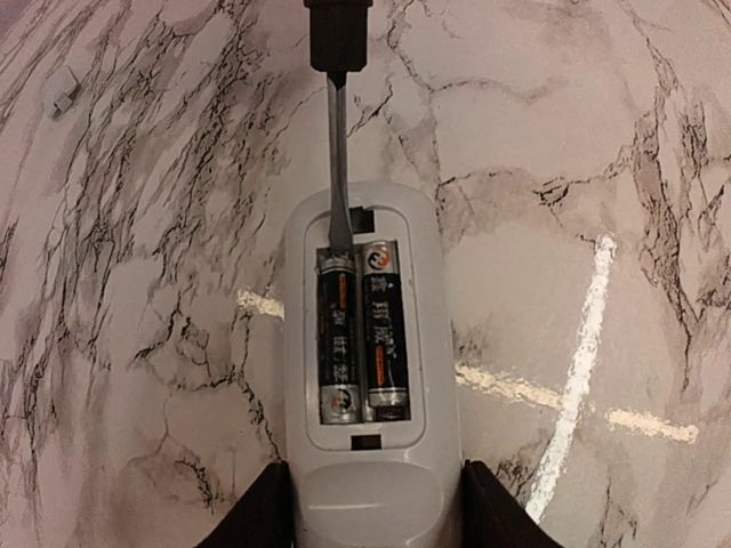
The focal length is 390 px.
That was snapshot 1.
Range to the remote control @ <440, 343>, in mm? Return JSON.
{"result_mm": 94}
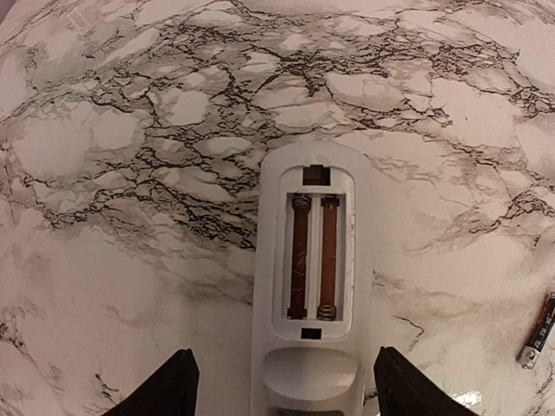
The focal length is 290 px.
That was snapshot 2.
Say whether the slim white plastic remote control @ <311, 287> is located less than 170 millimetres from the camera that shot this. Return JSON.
{"result": true}
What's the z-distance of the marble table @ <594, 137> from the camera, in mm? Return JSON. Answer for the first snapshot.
{"result_mm": 119}
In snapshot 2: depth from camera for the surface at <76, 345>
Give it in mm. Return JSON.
{"result_mm": 116}
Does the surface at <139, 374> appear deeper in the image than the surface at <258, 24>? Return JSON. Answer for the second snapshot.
{"result": false}
